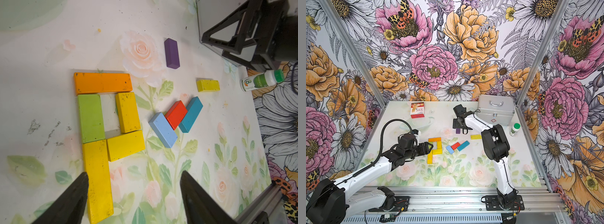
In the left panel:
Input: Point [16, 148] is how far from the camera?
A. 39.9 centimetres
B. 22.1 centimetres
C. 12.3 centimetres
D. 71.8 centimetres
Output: C
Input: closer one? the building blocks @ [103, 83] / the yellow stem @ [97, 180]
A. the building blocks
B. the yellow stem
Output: B
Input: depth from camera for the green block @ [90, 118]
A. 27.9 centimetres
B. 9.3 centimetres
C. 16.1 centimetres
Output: C
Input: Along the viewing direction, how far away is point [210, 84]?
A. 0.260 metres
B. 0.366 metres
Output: B
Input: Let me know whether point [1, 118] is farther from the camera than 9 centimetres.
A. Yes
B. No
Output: A
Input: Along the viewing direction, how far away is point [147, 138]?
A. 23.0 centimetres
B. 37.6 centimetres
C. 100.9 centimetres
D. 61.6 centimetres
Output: A
